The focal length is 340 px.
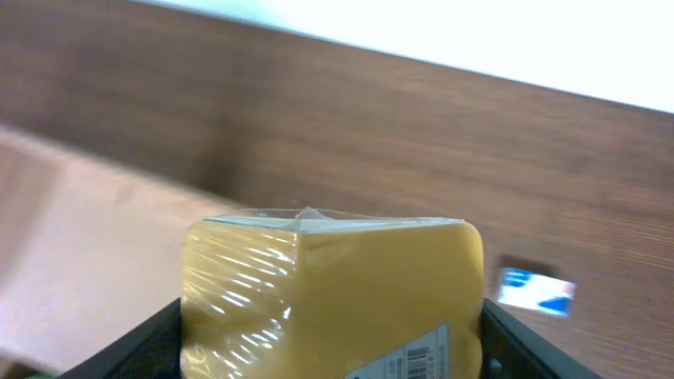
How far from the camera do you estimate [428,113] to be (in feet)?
1.108

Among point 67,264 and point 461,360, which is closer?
point 461,360

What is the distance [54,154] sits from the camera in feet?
0.785

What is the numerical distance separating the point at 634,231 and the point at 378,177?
0.240m

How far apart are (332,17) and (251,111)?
0.122 metres

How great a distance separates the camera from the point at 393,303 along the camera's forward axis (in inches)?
2.91

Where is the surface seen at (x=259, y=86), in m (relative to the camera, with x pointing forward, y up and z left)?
(0.350, 0.104, 0.076)

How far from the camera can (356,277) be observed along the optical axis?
0.072 metres

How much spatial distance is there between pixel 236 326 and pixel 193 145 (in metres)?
0.306

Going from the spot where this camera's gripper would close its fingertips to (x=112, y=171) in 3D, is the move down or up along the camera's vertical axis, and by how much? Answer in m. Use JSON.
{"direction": "up", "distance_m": 0.047}

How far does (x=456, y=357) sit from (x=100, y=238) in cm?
24.6

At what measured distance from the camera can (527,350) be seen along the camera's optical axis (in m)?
0.066

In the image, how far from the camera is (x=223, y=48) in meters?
0.358

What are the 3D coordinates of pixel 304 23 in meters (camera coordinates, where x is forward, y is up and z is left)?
(0.347, 0.168, 0.030)

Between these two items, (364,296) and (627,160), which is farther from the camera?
(627,160)

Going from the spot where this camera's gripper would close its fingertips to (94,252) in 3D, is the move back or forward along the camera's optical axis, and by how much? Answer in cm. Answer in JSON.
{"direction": "forward", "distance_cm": 13.9}

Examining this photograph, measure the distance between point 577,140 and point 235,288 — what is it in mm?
366

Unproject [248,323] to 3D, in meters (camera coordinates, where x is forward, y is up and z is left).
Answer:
(0.072, -0.029, 0.018)

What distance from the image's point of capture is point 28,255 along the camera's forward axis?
0.234m

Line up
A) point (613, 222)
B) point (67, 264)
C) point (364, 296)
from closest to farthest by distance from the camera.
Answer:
point (364, 296), point (67, 264), point (613, 222)

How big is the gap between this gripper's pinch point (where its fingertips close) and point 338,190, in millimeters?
238

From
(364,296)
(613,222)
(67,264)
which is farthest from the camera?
(613,222)

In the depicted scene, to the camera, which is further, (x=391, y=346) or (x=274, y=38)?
(x=274, y=38)

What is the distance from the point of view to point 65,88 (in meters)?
0.360

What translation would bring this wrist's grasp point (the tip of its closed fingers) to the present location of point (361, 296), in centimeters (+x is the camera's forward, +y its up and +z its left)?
(-2.3, 1.2, -0.6)

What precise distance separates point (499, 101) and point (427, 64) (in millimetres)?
80

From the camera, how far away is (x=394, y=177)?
1.083ft
